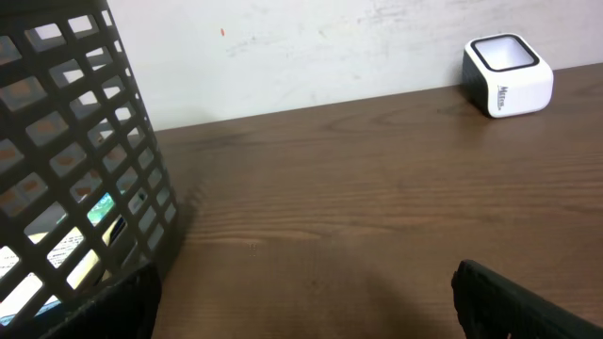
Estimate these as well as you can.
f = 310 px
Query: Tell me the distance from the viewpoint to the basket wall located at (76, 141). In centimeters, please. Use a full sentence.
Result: The z-distance from the camera to the basket wall located at (76, 141) is 20.7 centimetres.
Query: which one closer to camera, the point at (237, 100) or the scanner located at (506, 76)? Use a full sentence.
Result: Between the point at (237, 100) and the scanner located at (506, 76), the lens is nearest to the scanner located at (506, 76).
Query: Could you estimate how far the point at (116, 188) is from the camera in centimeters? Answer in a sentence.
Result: The distance from the camera to the point at (116, 188) comes out to 24.2 centimetres.
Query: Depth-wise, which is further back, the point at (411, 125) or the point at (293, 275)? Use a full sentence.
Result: Of the pair the point at (411, 125) and the point at (293, 275), the one farther out is the point at (411, 125).
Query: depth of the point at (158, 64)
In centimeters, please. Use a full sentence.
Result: From the viewpoint of this photo, the point at (158, 64) is 59.5 centimetres away.
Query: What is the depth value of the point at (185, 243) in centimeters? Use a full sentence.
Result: Seen from the camera, the point at (185, 243) lies at a depth of 36.1 centimetres.
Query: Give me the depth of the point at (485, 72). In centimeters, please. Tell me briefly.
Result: The point at (485, 72) is at a depth of 43.5 centimetres.
